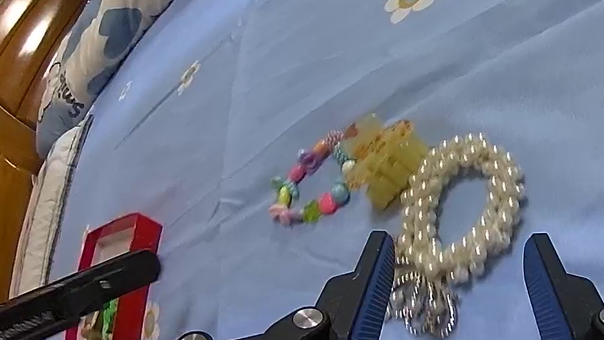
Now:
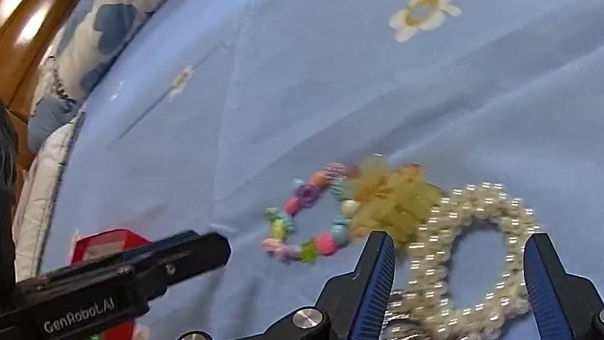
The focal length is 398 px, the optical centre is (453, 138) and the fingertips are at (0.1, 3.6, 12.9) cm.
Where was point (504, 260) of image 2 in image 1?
[486, 200]
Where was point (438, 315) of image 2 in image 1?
[428, 255]
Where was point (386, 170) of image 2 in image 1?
[380, 128]
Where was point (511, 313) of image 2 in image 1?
[494, 248]
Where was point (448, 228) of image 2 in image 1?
[436, 176]
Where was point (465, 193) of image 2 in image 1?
[451, 145]
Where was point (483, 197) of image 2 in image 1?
[467, 147]
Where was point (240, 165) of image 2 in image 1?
[248, 143]
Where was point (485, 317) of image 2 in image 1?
[470, 251]
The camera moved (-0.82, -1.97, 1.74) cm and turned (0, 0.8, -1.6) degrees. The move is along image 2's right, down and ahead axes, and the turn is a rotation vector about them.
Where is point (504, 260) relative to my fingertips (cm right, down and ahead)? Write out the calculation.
Same point in image 1: (486, 200)
Lens distortion: too large to triangulate
Depth by eye ≈ 14.7 cm
Right of the camera ≈ 1.9 cm
Down from the camera ≈ 4.7 cm
From the fingertips = (right, down, depth) - fingertips = (1.9, 4.7, 14.7) - (0.1, 3.6, 12.9) = (1.8, 1.1, 1.8) cm
Between the fingers? maybe
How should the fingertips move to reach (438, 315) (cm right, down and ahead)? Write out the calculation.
Same point in image 1: (428, 255)
Lens distortion: too large to triangulate
Depth by eye ≈ 13.8 cm
Right of the camera ≈ -0.5 cm
Down from the camera ≈ 6.6 cm
From the fingertips = (right, down, depth) - fingertips = (-0.5, 6.6, 13.8) - (0.1, 3.6, 12.9) = (-0.6, 3.0, 0.9) cm
Between the fingers? no
